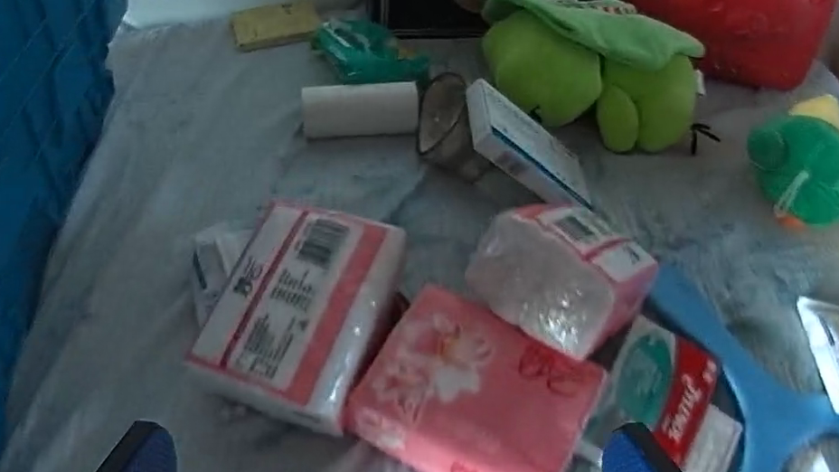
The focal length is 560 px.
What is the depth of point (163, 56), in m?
0.58
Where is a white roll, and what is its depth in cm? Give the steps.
Pixel: (333, 109)
Edge pixels: (302, 113), (418, 107)
Apparent size = sqrt((418 - 302)**2 + (113 - 107)**2) = 116 px
Actual size ~ 9.9 cm
Distance from the camera = focal length * actual size / apparent size = 560 * 9.9 / 116 = 47.8 cm
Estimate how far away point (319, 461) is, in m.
0.30
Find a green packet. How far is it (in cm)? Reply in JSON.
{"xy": [378, 61], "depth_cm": 47.3}
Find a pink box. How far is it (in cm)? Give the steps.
Pixel: (473, 403)
Edge pixels: (379, 352), (573, 453)
Apparent size = sqrt((573 - 379)**2 + (453 - 352)**2) = 219 px
Actual size ~ 11.4 cm
Distance from the camera = focal length * actual size / apparent size = 560 * 11.4 / 219 = 29.2 cm
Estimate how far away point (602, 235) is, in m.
0.31
